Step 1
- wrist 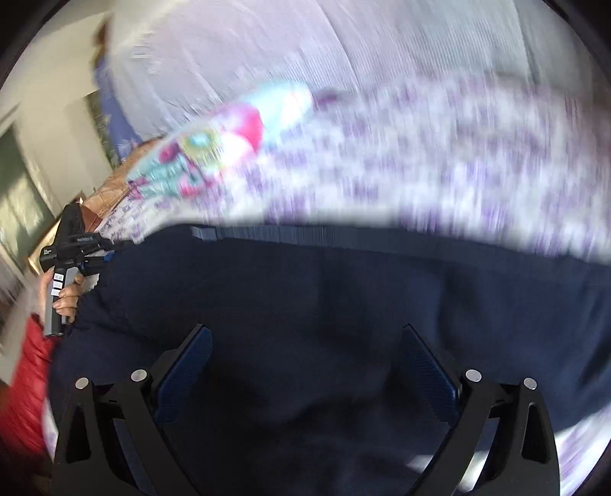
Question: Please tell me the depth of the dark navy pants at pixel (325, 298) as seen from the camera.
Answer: 0.166 m

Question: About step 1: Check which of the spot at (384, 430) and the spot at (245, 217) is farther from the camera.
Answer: The spot at (245, 217)

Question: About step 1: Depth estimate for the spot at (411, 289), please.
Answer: 0.150 m

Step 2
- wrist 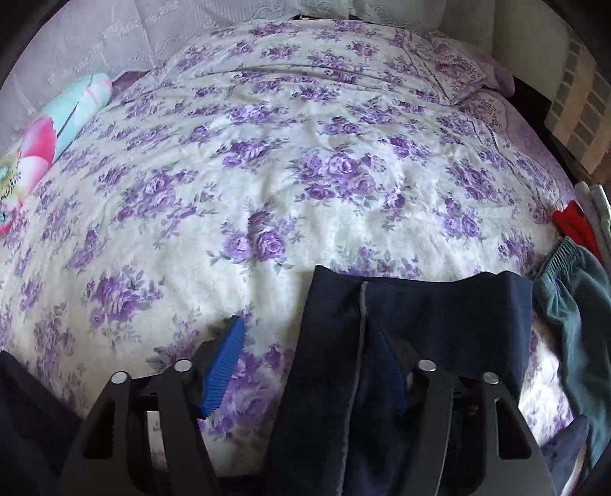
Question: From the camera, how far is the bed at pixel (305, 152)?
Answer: 0.191 m

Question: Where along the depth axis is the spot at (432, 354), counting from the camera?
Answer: 0.100 m

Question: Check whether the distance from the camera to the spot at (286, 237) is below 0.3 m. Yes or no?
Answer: Yes

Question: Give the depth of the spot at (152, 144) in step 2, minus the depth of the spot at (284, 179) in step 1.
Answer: -0.138 m

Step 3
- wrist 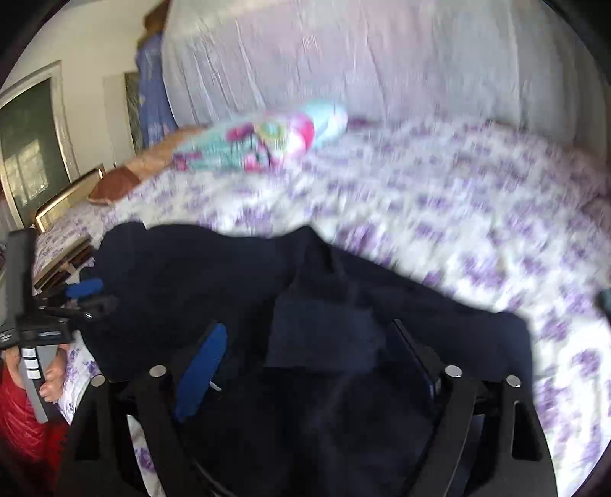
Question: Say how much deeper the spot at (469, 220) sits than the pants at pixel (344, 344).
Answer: 0.134 m

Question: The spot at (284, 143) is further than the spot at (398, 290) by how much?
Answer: 0.297 m

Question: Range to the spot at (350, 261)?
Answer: 0.223 m

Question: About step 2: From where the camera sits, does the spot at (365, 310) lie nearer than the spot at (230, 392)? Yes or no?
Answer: No

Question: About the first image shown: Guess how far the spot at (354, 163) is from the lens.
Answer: 0.341 m

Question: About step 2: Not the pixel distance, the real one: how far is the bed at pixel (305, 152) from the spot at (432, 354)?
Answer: 0.181 m

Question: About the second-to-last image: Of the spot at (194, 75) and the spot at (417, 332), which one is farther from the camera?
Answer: The spot at (194, 75)

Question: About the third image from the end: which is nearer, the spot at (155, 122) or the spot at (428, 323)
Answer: The spot at (428, 323)

